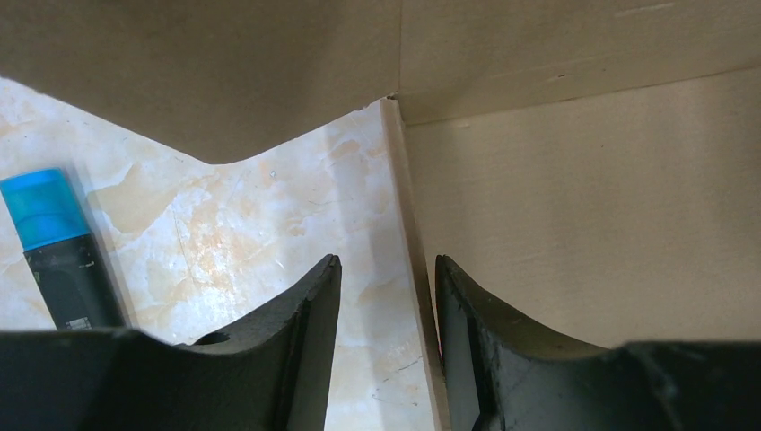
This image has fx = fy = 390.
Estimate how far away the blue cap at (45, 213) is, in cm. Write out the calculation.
Physical size ≈ 3.1 cm
Opposite edges: (29, 173), (57, 241)
Size in pixels = √((57 - 29)² + (241 - 173)²) = 74 px
Depth = focal length × physical size / size in pixels = 390 × 3.1 / 74 = 16.3 cm
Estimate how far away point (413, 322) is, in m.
0.190
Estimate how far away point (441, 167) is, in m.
0.185
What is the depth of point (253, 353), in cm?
5.7
